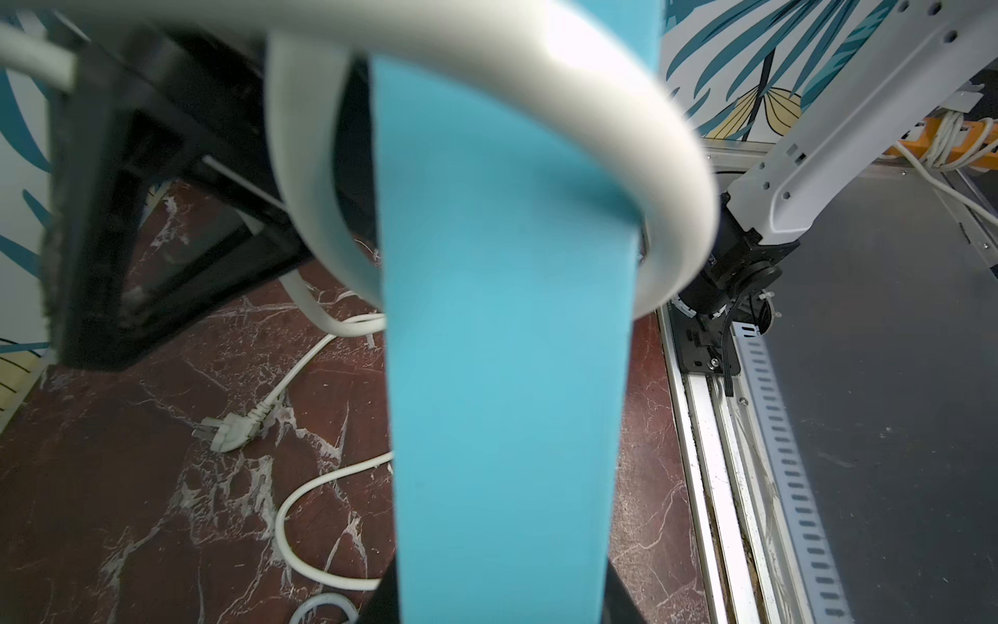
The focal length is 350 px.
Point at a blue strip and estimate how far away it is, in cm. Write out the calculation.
Location: (511, 230)
Endpoints: (389, 344), (629, 336)
Apparent size = √((629 - 389)² + (344 - 336)²) = 240 px
Physical size ≈ 3.4 cm
Depth = focal length × physical size / apparent size = 350 × 3.4 / 240 = 5.0 cm
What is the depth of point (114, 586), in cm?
30.3
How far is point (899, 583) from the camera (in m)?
0.336
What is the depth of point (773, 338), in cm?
45.4
